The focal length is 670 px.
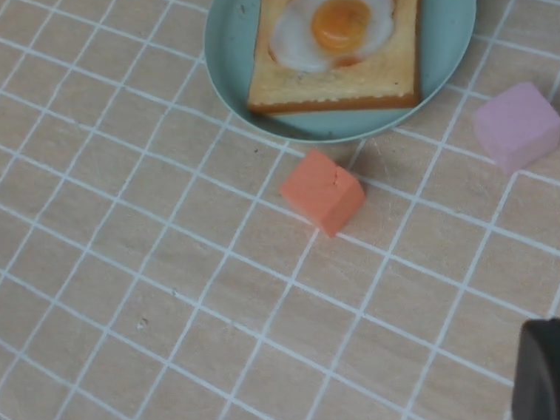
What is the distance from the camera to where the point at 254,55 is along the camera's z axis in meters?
0.47

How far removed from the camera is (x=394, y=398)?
37.9 centimetres

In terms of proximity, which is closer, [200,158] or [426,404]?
[426,404]

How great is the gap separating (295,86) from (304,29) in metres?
0.04

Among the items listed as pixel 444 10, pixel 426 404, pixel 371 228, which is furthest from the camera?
pixel 444 10

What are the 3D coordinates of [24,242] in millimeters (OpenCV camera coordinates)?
(-185, 23, 491)

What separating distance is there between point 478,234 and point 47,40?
374mm

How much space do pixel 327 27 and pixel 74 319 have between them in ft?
0.85

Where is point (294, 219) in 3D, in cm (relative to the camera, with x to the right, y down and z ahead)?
(0.9, 0.7, 43.6)

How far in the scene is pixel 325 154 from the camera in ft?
1.47

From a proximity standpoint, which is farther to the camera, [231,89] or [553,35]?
[231,89]

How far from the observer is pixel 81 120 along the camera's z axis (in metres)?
0.51

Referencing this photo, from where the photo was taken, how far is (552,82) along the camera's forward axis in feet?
1.38

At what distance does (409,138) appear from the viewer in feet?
1.42

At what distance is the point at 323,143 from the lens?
0.43m

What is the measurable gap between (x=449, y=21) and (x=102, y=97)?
260 millimetres

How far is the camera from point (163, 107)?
496 mm

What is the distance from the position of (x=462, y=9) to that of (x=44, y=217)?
1.074 feet

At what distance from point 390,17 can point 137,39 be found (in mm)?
203

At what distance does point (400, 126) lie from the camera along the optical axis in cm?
43.9

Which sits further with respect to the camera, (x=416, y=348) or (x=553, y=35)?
(x=553, y=35)

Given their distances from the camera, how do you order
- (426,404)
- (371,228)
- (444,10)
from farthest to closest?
(444,10) > (371,228) > (426,404)

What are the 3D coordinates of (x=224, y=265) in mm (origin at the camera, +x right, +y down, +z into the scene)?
(-36, 37, 439)
